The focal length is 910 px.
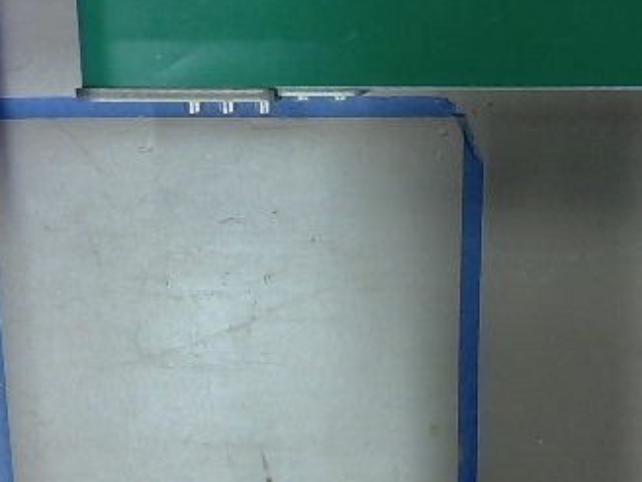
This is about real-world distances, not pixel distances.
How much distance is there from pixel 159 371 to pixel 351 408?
0.326ft

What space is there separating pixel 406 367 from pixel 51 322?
18.0 cm

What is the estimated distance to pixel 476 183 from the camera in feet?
1.438

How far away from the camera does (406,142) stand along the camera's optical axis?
1.435ft

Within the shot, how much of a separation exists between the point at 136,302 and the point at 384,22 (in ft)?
0.640

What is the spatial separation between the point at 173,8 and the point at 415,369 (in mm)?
210

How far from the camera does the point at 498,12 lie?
1.167 feet

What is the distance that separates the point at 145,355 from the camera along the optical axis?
1.533 ft

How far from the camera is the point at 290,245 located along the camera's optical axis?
17.76 inches

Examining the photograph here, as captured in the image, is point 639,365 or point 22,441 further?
point 22,441

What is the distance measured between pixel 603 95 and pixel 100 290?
0.265m

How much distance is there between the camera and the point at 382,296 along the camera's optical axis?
0.452 m

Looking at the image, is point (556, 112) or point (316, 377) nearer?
point (556, 112)

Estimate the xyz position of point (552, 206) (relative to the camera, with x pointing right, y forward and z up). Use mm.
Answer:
(113, 437, 17)

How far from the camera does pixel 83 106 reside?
447 mm

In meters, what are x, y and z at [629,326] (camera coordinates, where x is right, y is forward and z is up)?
(0.154, 0.444, -0.043)

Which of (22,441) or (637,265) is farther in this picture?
(22,441)

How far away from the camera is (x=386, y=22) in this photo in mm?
360

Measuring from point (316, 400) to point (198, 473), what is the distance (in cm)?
7.3

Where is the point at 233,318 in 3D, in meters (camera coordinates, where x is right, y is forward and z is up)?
(-0.043, 0.460, -0.039)

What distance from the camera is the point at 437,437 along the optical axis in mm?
462
